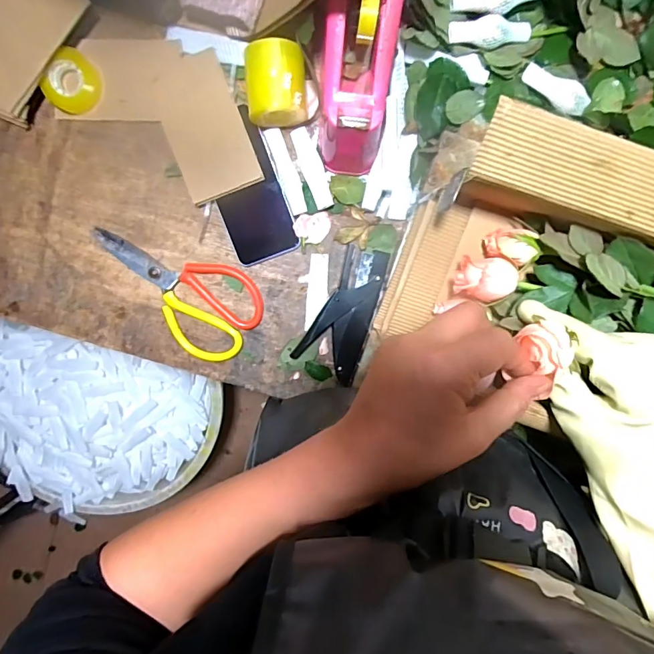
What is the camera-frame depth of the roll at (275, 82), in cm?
44.0
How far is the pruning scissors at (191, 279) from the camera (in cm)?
49.1
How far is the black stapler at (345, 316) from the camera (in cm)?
49.0
